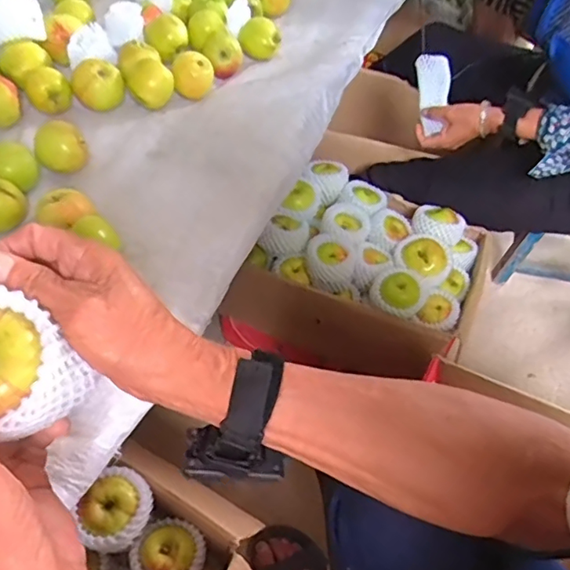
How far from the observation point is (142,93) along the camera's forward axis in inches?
31.25

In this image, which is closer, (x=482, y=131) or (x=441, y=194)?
(x=482, y=131)

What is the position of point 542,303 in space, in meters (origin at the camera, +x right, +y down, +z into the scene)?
(0.550, 0.041, 1.148)

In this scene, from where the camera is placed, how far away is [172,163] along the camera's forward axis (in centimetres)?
73.6

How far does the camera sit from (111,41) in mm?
849

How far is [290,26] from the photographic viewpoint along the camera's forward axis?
100.6 centimetres

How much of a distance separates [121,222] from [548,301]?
0.91m

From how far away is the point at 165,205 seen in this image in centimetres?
68.0

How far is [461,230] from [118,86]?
568mm

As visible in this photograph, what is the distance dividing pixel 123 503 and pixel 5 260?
14.38 inches

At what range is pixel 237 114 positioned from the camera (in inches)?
32.22

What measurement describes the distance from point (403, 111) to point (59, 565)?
125.0 centimetres

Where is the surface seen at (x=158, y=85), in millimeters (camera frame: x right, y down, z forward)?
(-176, -277, 785)

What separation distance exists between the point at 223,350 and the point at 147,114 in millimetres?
571

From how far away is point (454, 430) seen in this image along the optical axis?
33.7 centimetres

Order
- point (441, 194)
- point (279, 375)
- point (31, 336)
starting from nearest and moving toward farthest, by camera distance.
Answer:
point (31, 336), point (279, 375), point (441, 194)

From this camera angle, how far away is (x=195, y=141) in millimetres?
772

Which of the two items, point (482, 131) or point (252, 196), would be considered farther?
point (482, 131)

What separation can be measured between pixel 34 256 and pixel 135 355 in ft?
0.31

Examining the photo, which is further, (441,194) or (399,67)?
(399,67)

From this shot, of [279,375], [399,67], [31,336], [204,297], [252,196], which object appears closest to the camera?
[31,336]

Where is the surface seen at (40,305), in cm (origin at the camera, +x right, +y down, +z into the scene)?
(-14.2, 1.2, 32.0)

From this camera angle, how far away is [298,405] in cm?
33.6
